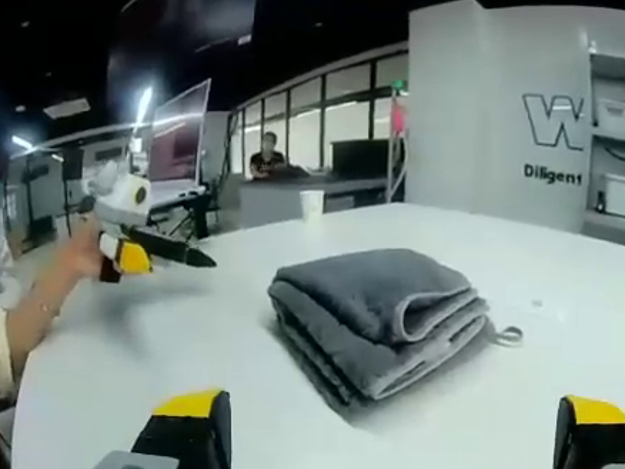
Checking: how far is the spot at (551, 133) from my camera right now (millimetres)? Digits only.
1772

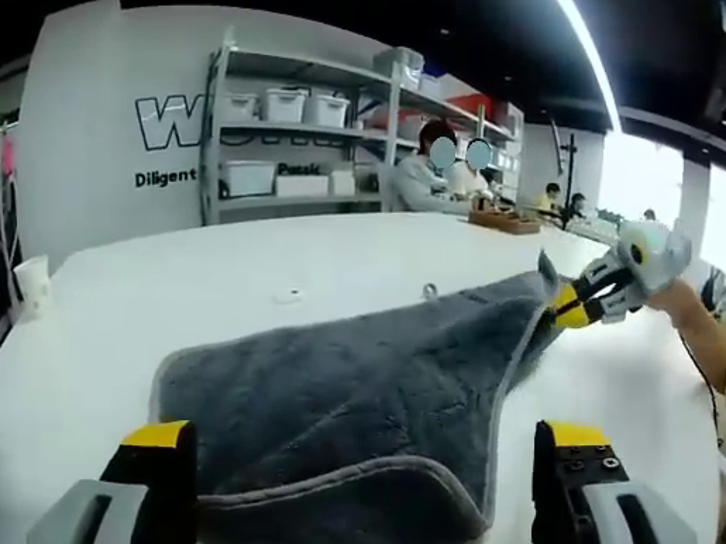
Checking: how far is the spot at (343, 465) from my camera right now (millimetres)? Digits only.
150

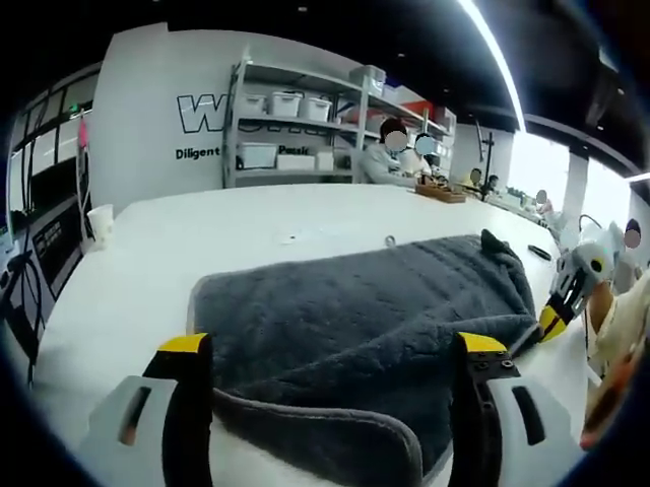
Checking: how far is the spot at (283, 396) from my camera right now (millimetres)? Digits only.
122

